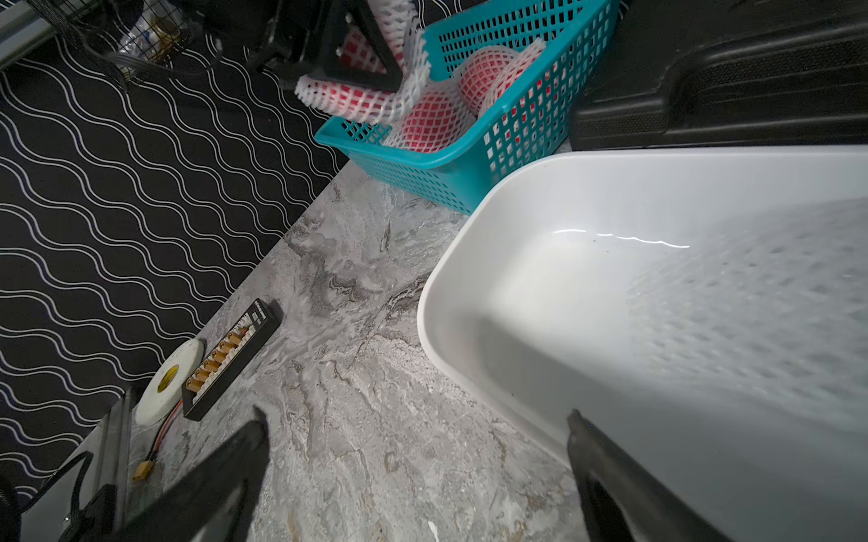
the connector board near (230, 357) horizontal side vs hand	Left
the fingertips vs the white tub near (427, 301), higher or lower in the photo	Lower
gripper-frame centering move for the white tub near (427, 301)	0.3 centimetres right / 2.1 centimetres down
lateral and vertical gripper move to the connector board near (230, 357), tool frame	24.2 centimetres left / 18.0 centimetres down
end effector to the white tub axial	10.7 centimetres
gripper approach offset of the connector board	23.0 centimetres
